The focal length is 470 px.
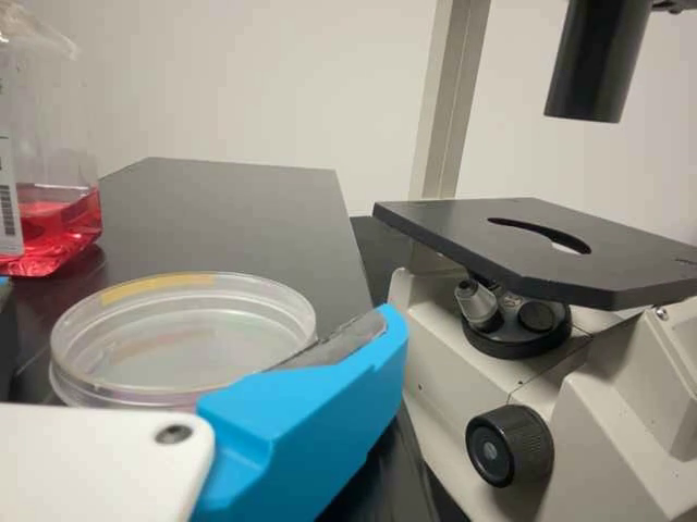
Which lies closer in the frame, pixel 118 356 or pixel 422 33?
pixel 118 356

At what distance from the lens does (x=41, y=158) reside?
0.245 meters

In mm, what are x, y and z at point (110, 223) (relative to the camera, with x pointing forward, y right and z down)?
(352, -176, -27)

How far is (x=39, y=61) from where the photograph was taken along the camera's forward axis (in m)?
0.235

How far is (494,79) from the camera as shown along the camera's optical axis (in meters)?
0.986

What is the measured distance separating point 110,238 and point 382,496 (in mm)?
266

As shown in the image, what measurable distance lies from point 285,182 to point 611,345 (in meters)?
0.384

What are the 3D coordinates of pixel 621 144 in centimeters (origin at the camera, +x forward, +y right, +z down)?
(102.9, 58.3, -24.9)

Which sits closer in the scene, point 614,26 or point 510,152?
point 614,26

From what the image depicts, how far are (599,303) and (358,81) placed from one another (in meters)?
0.844

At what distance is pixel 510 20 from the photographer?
0.946m

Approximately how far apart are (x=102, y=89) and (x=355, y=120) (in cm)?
51.6

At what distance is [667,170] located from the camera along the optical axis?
1.046m

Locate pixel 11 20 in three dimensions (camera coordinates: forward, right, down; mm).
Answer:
(228, -161, -115)

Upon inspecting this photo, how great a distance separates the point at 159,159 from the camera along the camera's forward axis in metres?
0.624

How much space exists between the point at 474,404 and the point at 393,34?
2.725 ft

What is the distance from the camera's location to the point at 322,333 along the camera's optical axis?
223mm

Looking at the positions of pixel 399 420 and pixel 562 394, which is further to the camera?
pixel 562 394

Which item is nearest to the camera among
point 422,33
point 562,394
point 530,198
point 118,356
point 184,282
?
point 118,356

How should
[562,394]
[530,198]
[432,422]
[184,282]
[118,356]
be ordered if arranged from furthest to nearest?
1. [530,198]
2. [432,422]
3. [562,394]
4. [184,282]
5. [118,356]

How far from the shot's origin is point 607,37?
280mm

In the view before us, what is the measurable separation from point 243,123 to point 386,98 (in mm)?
304

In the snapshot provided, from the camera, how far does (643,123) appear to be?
3.319 ft
